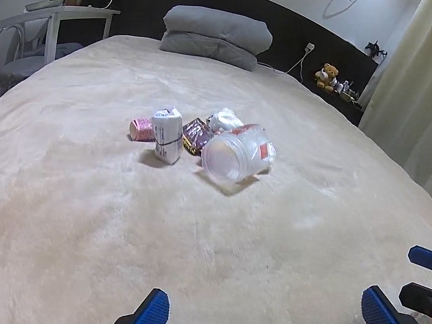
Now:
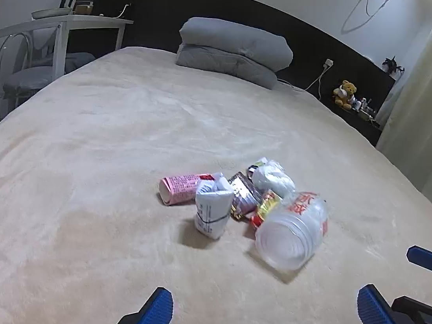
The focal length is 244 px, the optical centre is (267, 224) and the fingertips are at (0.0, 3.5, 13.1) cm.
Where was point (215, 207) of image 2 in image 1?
[167, 129]
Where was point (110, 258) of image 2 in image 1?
[82, 168]
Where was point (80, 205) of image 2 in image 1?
[66, 138]
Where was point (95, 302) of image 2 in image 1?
[65, 192]
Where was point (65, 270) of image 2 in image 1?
[47, 174]
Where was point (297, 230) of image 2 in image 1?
[233, 145]
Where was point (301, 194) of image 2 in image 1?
[244, 125]
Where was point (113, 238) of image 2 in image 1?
[88, 157]
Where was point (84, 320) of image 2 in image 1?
[54, 203]
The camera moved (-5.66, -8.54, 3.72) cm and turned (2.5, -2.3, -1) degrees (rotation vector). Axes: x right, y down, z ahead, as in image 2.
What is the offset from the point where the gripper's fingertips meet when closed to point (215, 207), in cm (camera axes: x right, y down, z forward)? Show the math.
Match in image 1: (167, 129)
Lens distortion: too large to triangulate
Depth by eye ≈ 22.4 cm
Right of the camera = (x - centre x) × depth / focal length = (215 - 267) × 22.4 / 244 = -4.8 cm
Down from the camera = (y - centre y) × depth / focal length = (207 - 224) × 22.4 / 244 = -1.6 cm
From the fingertips = (right, down, depth) - fingertips = (-4.8, -1.6, 22.4) - (0.0, 3.5, 13.1) = (-4.8, -5.1, 9.3) cm
If I closed now, would that point be between the fingertips? no
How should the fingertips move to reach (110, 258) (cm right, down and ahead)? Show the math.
Match in image 1: (82, 168)
Lens distortion: too large to triangulate
Depth by eye ≈ 17.7 cm
Right of the camera ≈ -13.6 cm
Down from the camera ≈ 2.9 cm
From the fingertips = (right, down, depth) - fingertips = (-13.6, 2.9, 17.7) - (0.0, 3.5, 13.1) = (-13.6, -0.6, 4.6) cm
If I closed now, would that point be between the fingertips? no
